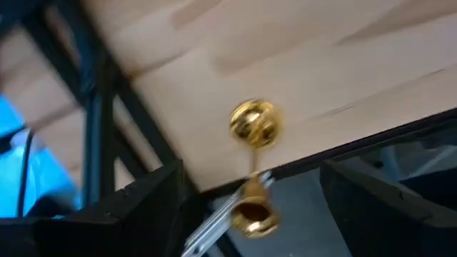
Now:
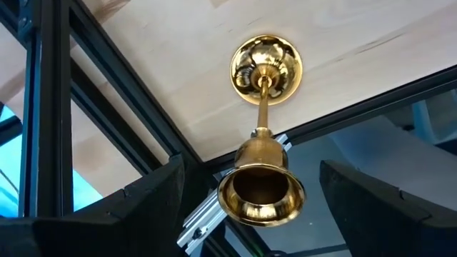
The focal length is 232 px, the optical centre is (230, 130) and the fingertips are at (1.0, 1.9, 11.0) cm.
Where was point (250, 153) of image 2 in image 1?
[248, 193]
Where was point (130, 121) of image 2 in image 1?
[144, 156]
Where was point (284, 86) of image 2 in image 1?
[270, 135]
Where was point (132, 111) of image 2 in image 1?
[148, 148]
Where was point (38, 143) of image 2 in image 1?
[96, 176]
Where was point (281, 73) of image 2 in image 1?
[269, 126]
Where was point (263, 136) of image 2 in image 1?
[255, 181]
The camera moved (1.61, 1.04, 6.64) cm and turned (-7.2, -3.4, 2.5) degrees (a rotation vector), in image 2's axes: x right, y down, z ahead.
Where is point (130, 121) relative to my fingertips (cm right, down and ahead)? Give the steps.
In image 1: (144, 156)
Lens distortion: small
Without the rotation = (144, 156) rotated by (7.2, 3.4, -2.5) degrees = (160, 130)
Shift in x = 160 - 130 = 30 px
Pixels from centre = 160 - 230 = -70 px
Depth = (focal length × move right - pixels from centre × move ahead) / shift = (232 × 1.61 - (-70) × 6.64) / 30 = (373.52 - (-464.8)) / 30 = 838.32 / 30 = 27.9 cm
Right of the camera = (x - centre x) × depth / focal length = (130 - 230) × 27.9 / 232 = -12.0 cm
Down from the camera = (y - centre y) × depth / focal length = (121 - 130) × 27.9 / 232 = -1.1 cm
From the fingertips = (right, down, depth) - fingertips = (-12.0, -1.1, 27.9) - (1.0, 1.9, 11.0) = (-13.0, -3.0, 16.9) cm
Between the fingers? no
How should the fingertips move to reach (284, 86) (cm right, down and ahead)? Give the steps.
In image 1: (270, 135)
Lens distortion: small
Without the rotation = (270, 135) rotated by (7.2, 3.4, -2.5) degrees = (284, 104)
Shift in y = 104 - 86 = 18 px
Pixels from centre = 104 - 130 = -26 px
Depth = (focal length × move down - pixels from centre × move ahead) / shift = (232 × 1.04 - (-26) × 6.64) / 18 = (241.28 - (-172.64)) / 18 = 413.92 / 18 = 23.0 cm
Right of the camera = (x - centre x) × depth / focal length = (284 - 230) × 23.0 / 232 = 5.4 cm
Down from the camera = (y - centre y) × depth / focal length = (86 - 130) × 23.0 / 232 = -4.4 cm
From the fingertips = (right, down, depth) - fingertips = (5.4, -4.4, 23.0) - (1.0, 1.9, 11.0) = (4.4, -6.3, 12.0) cm
Between the fingers? no
